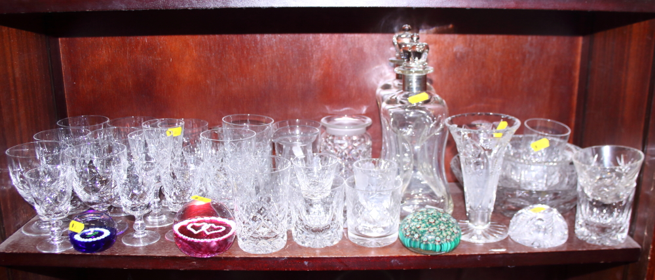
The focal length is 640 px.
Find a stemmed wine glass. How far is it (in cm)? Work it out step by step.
Pixel: (162, 157)
Edge pixels: (150, 128), (160, 226)
Size in pixels = sqrt((160 - 150)^2 + (226 - 128)^2) = 99 px
Actual size: about 13.9 cm
Distance from the camera = focal length * actual size / size in pixels = 640 * 13.9 / 99 = 89.9 cm
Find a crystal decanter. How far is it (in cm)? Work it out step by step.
Pixel: (417, 133)
Edge pixels: (412, 35), (424, 206)
Size in pixels = sqrt((424 - 412)^2 + (206 - 35)^2) = 171 px
Actual size: about 25.1 cm
Distance from the camera = focal length * actual size / size in pixels = 640 * 25.1 / 171 = 93.9 cm
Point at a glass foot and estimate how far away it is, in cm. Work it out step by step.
Pixel: (483, 232)
Edge pixels: (462, 231), (506, 233)
Size in pixels = sqrt((506 - 462)^2 + (233 - 231)^2) = 44 px
Actual size: about 6.1 cm
Distance from the camera = focal length * actual size / size in pixels = 640 * 6.1 / 44 = 88.7 cm
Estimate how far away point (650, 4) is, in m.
0.824
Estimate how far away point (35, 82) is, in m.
0.929
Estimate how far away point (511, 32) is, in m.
1.014
